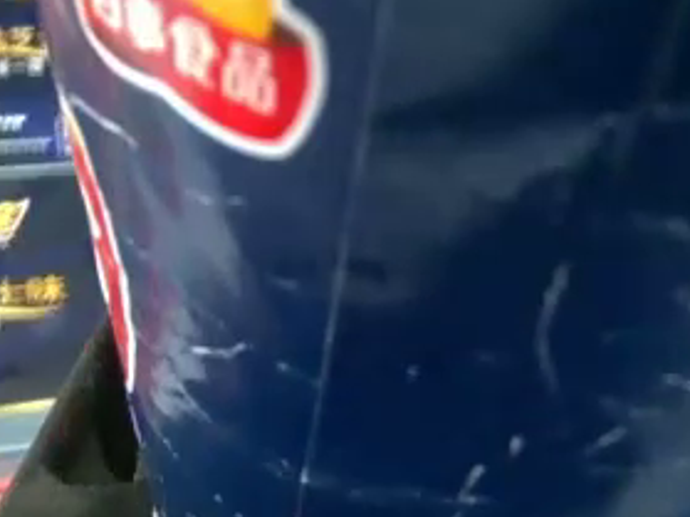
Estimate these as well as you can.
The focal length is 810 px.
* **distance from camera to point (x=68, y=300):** 25 centimetres.
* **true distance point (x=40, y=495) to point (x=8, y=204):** 16 centimetres.
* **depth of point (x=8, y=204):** 22 centimetres.
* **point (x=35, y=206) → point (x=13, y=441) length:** 9 centimetres.
